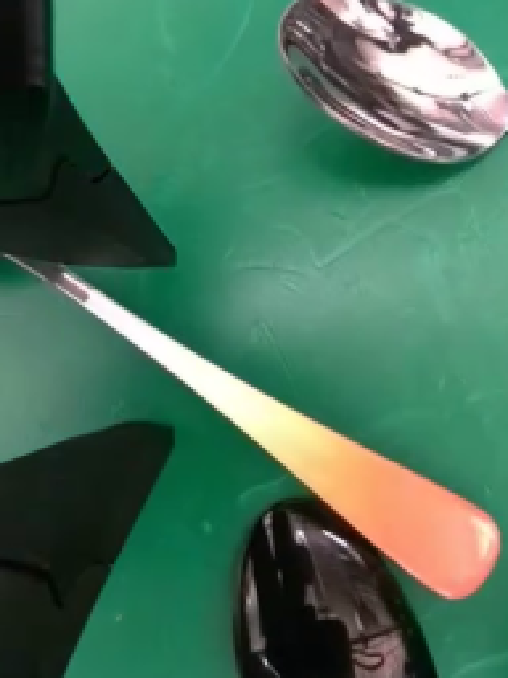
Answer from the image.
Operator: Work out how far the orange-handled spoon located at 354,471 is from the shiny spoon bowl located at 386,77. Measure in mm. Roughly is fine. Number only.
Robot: 70
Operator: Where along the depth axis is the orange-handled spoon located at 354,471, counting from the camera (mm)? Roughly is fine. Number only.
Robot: 90
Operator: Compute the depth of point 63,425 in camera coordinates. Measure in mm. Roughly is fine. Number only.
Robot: 101
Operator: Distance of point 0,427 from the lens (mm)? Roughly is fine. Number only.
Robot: 101
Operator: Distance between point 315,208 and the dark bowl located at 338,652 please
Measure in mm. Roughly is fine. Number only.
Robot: 75
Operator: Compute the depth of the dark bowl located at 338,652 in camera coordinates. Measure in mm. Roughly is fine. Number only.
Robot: 81
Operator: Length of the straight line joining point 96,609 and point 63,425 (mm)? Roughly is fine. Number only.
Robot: 34
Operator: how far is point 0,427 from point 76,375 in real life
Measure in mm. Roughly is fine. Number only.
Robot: 18
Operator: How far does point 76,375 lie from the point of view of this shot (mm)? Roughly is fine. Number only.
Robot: 101
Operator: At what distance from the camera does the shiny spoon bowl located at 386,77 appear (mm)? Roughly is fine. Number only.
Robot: 89
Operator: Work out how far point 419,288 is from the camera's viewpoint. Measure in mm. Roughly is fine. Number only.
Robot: 93
